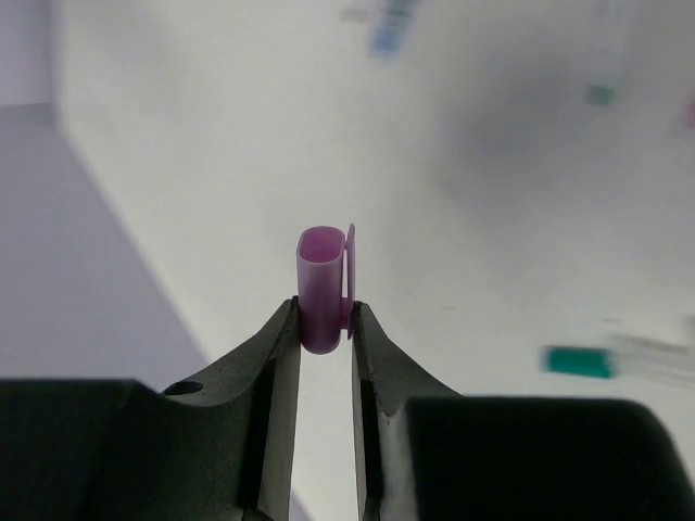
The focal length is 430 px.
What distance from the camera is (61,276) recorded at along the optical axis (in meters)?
0.51

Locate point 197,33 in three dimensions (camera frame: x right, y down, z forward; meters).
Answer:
(-0.114, -0.177, 0.323)

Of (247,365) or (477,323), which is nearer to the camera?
(247,365)

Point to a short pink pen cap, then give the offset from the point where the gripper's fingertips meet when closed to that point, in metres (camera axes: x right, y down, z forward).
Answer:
(321,284), offset (-0.001, -0.011, -0.021)

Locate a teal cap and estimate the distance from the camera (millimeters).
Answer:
(579, 361), 206 millimeters

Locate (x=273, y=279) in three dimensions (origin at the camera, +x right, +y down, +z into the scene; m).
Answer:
(-0.062, 0.014, 0.361)

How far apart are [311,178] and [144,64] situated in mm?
225

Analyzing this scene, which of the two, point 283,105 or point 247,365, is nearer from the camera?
point 247,365

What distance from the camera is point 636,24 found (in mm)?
154

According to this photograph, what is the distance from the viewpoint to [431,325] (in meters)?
0.26

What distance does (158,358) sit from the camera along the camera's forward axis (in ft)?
1.65

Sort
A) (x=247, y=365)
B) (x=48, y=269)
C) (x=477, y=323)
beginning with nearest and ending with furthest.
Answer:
1. (x=247, y=365)
2. (x=477, y=323)
3. (x=48, y=269)

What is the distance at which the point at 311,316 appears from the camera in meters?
0.14

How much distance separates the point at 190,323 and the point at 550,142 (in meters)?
0.44

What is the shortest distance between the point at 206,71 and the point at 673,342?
0.34 metres

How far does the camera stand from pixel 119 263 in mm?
548

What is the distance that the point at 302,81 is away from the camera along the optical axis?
269 millimetres

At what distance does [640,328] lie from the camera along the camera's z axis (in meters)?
0.19

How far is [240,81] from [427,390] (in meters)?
0.29
